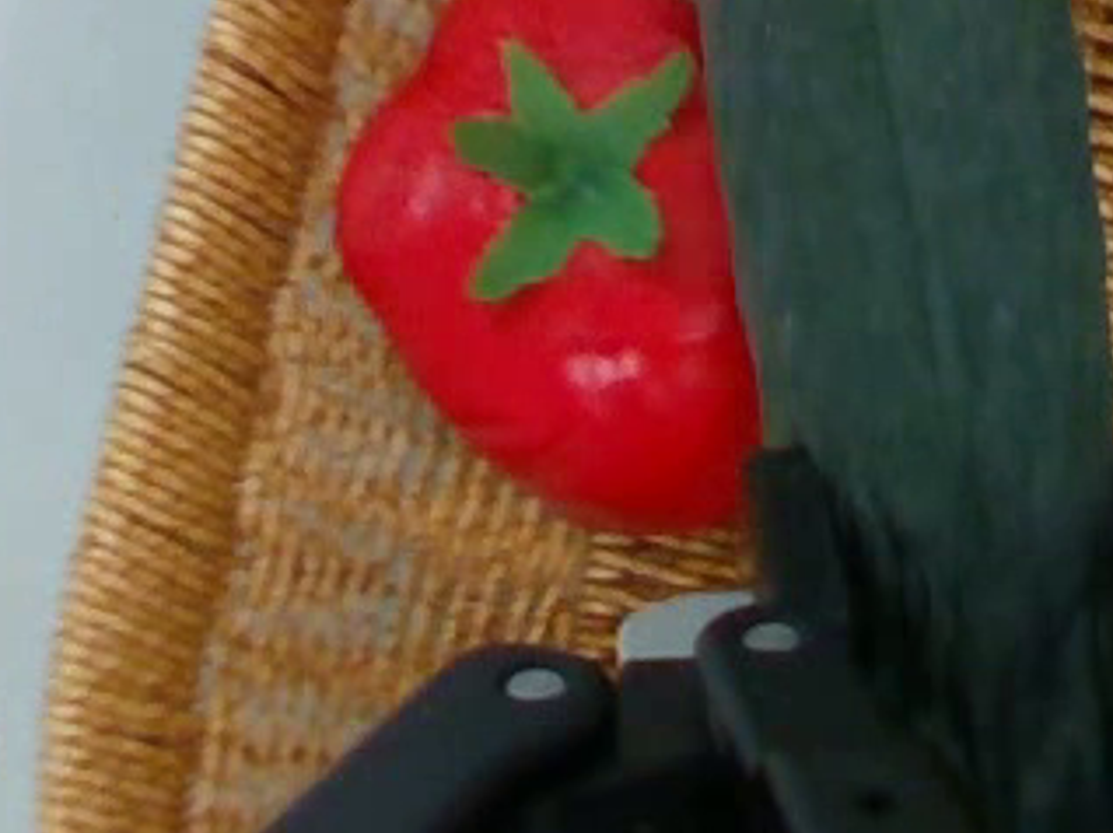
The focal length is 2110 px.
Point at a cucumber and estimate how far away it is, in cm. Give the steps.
Location: (897, 96)
Edges: (734, 216), (1091, 168)
Size in pixels = √((1091 − 734)² + (216 − 168)²) = 360 px
Real size ≈ 3.2 cm
Distance from the camera = focal length × real size ÷ size in pixels = 2110 × 3.2 ÷ 360 = 18.8 cm
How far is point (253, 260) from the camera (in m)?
0.304
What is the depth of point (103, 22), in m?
0.430
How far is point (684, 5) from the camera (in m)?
0.280
